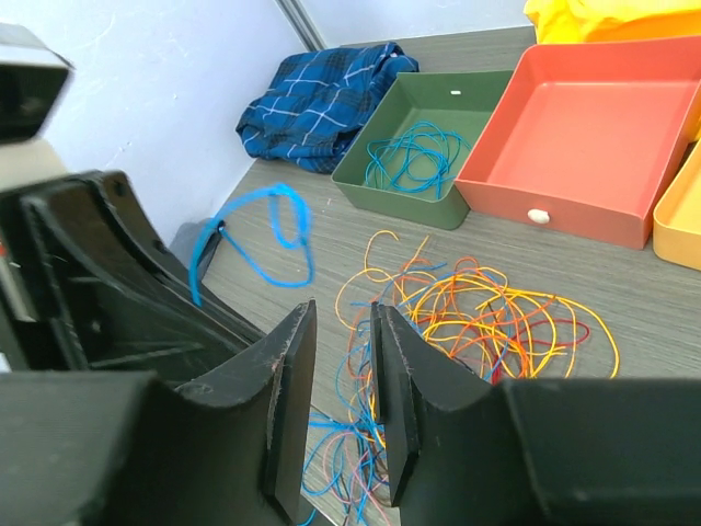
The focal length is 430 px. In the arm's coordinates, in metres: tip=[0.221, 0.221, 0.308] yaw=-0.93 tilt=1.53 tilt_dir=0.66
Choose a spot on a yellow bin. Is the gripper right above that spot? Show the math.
Yellow bin: pixel (677, 210)
Going straight down, the gripper lands at: (518, 472)
Offset right in the image ≈ 0.192 m
Offset up in the image ≈ 0.201 m
Image right, in the arm's axes = (cos(yaw), sin(yaw)) = (cos(-0.93), sin(-0.93)) = (0.598, -0.802)
Image up, in the arm's axes = (-sin(yaw), cos(yaw)) = (0.802, 0.598)
Move = offset right · image right + offset up · image up = 0.192 · (0.598, -0.802) + 0.201 · (0.802, 0.598) = (0.276, -0.034) m
Target = tip + move = (0.221, 0.221) + (0.276, -0.034) = (0.497, 0.187) m
Length of the move = √(0.276² + (-0.034)²) = 0.278 m
Lined up (within 0.02 m)? 0.278 ≥ 0.02, so no
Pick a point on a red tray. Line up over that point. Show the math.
Red tray: pixel (577, 152)
Going straight down, the gripper lands at: (518, 472)
Offset right in the image ≈ 0.139 m
Offset up in the image ≈ 0.307 m
Image right, in the arm's axes = (cos(yaw), sin(yaw)) = (cos(-0.93), sin(-0.93)) = (0.598, -0.802)
Image up, in the arm's axes = (-sin(yaw), cos(yaw)) = (0.802, 0.598)
Move = offset right · image right + offset up · image up = 0.139 · (0.598, -0.802) + 0.307 · (0.802, 0.598) = (0.329, 0.072) m
Target = tip + move = (0.221, 0.221) + (0.329, 0.072) = (0.550, 0.293) m
Length of the move = √(0.329² + 0.072²) = 0.337 m
Lined up already (within 0.02 m)? 0.337 ≥ 0.02, so no
